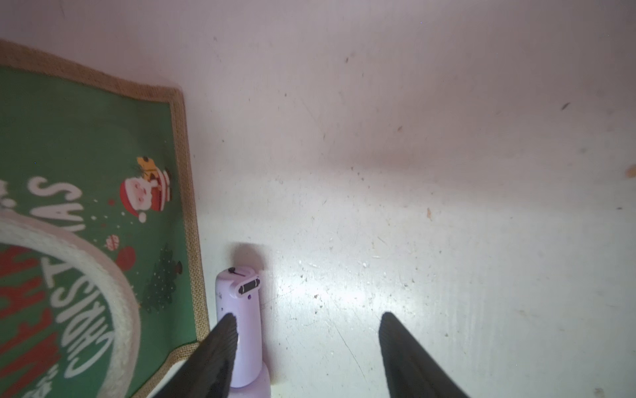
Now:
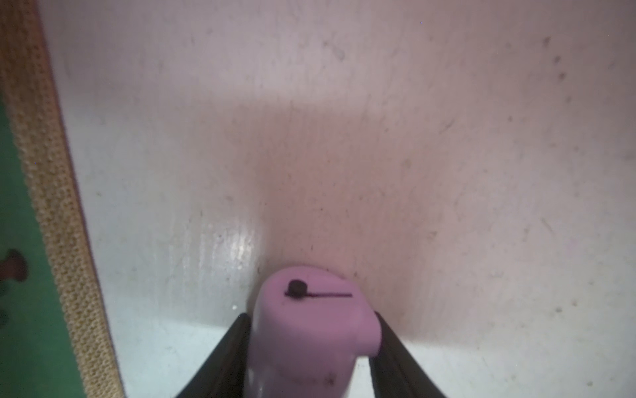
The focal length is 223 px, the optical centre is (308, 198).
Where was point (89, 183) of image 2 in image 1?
[202, 235]
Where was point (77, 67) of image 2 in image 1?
[202, 197]
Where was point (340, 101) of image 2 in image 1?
[281, 198]
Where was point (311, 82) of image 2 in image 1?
[271, 193]
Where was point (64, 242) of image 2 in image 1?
[194, 259]
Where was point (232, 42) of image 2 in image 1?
[246, 184]
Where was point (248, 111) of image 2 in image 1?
[252, 205]
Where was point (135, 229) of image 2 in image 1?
[217, 252]
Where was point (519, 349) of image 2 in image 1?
[388, 306]
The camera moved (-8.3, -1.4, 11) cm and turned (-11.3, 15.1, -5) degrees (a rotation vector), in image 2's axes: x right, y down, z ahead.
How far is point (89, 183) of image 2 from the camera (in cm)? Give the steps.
Same point in image 1: (202, 235)
Lens distortion: small
Corrected for the turn = (202, 235) rotated by (11.3, -15.1, 5) degrees = (118, 179)
Disparity in x = 118 - 89 = 29 px
Pixels from centre = 118 - 308 = -190 px
Depth = (focal length × move right - pixels from centre × move ahead) / disparity = (223 × (-8.3) - (-190) × 11) / 29 = (-1850.9 - (-2090)) / 29 = 239.1 / 29 = 8.2 cm
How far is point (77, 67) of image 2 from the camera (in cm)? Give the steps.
Same point in image 1: (202, 197)
Lens distortion: small, but non-square pixels can throw off triangulation
Estimated depth ≈ 7.1 cm
